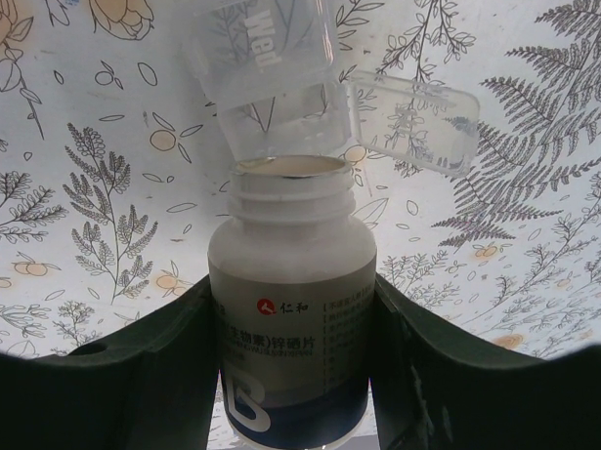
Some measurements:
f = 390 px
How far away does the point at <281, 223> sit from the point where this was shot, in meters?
About 0.095 m
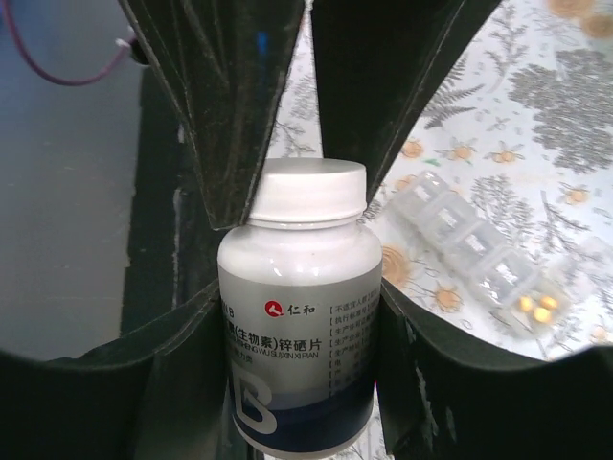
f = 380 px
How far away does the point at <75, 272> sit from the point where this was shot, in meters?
About 0.375 m
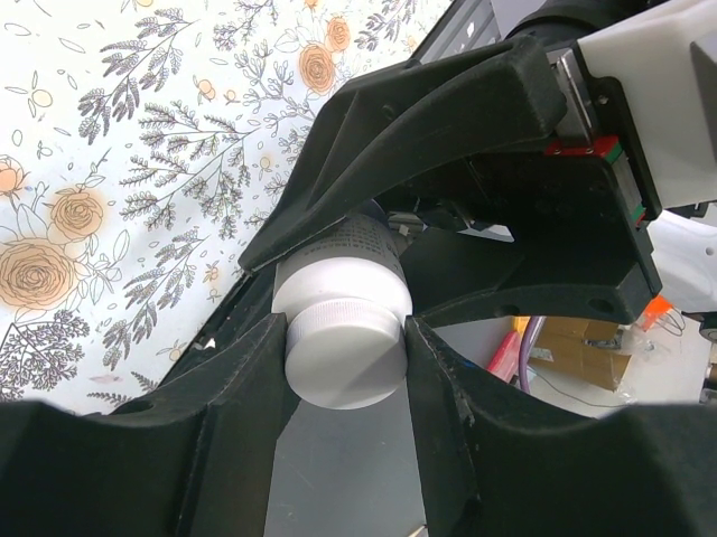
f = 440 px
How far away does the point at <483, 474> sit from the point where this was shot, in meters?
About 0.062 m
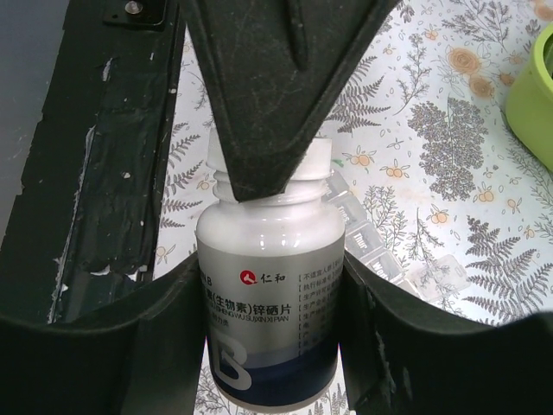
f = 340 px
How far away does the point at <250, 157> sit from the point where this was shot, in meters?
About 0.085 m
